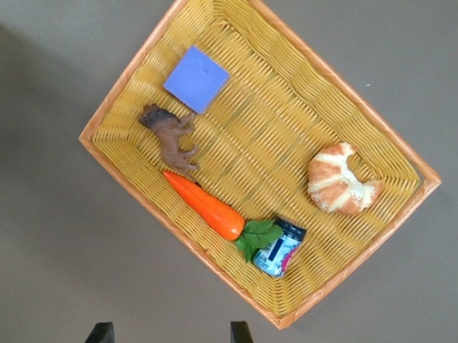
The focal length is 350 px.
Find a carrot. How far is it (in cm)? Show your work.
Pixel: (221, 216)
Edges: (165, 170), (240, 233)
Size in pixels = √((240 - 165)² + (233 - 170)²) = 98 px
Actual size ≈ 14.1 cm
Depth = focal length × actual size / size in pixels = 350 × 14.1 / 98 = 50.4 cm
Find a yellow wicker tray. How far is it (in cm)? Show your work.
Pixel: (283, 107)
Edges: (142, 46), (365, 258)
Size in pixels = √((365 - 142)² + (258 - 46)²) = 308 px
Actual size ≈ 39.1 cm
Depth = focal length × actual size / size in pixels = 350 × 39.1 / 308 = 44.4 cm
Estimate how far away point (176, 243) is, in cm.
55.0
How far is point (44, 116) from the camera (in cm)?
54.3
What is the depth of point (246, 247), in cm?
50.6
